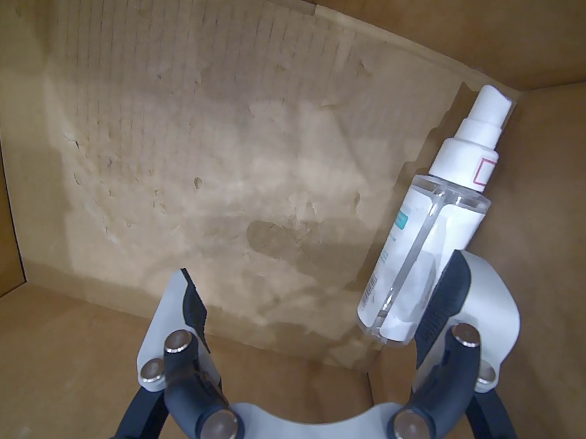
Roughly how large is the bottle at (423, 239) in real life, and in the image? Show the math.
Physical size ~ 14.4 cm
Opposite edges: (367, 334), (508, 99)
Size in the image = sqrt((508 - 367)**2 + (334 - 99)**2) = 274 px
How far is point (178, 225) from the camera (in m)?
0.17
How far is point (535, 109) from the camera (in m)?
0.12
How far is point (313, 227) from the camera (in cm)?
16.5
